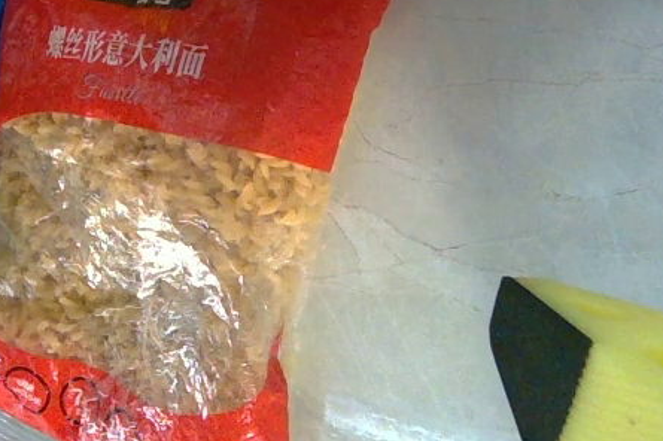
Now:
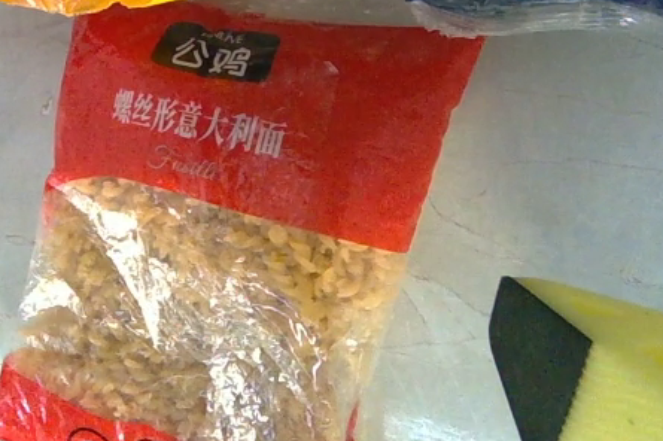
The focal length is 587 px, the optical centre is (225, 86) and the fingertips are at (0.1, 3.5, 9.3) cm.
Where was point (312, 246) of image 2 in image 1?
[232, 164]
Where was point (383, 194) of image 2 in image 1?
[303, 110]
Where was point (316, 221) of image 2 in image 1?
[235, 136]
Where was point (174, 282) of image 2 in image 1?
[104, 212]
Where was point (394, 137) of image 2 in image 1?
[313, 55]
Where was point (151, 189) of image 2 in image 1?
[82, 121]
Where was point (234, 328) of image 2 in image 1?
[161, 252]
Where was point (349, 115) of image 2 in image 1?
[268, 34]
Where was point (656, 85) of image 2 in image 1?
[570, 2]
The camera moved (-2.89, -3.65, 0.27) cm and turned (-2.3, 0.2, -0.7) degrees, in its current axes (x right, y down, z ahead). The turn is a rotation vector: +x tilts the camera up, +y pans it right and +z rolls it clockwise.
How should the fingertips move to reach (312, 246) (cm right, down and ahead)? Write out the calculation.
In image 1: (232, 164)
Lens distortion: small
Corrected for the turn = (232, 164) rotated by (2.3, -0.2, 0.7) degrees = (229, 140)
Parallax in y = 140 - 246 = -106 px
Pixels from centre = 140 - 86 = 54 px
Depth = (focal length * move down - pixels from centre * move ahead) / parallax = (587 * (-3.65) - 54 * 0.27) / (-106) = (-2142.55 - 14.58) / (-106) = -2157.13 / (-106) = 20.4 cm
Right of the camera = (x - centre x) * depth / focal length = (312 - 225) * 20.4 / 587 = 3.0 cm
Down from the camera = (y - centre y) * depth / focal length = (246 - 86) * 20.4 / 587 = 5.6 cm
Offset = (right, down, depth) - fingertips = (3.0, 5.6, 20.4) - (0.1, 3.5, 9.3) = (2.9, 2.1, 11.1) cm
If I closed now, would that point be between the fingertips? no
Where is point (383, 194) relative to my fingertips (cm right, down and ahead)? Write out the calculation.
In image 1: (303, 110)
Lens distortion: small
Corrected for the turn = (303, 110) rotated by (2.3, -0.2, 0.7) degrees = (301, 87)
Parallax in y = 87 - 194 = -107 px
Pixels from centre = 87 - 86 = 1 px
Depth = (focal length * move down - pixels from centre * move ahead) / parallax = (587 * (-3.65) - 1 * 0.27) / (-107) = (-2142.55 - 0.27) / (-107) = -2142.82 / (-107) = 20.0 cm
Right of the camera = (x - centre x) * depth / focal length = (383 - 225) * 20.0 / 587 = 5.4 cm
Down from the camera = (y - centre y) * depth / focal length = (194 - 86) * 20.0 / 587 = 3.7 cm
Offset = (right, down, depth) - fingertips = (5.4, 3.7, 20.0) - (0.1, 3.5, 9.3) = (5.3, 0.2, 10.7) cm
If I closed now, would that point be between the fingertips? no
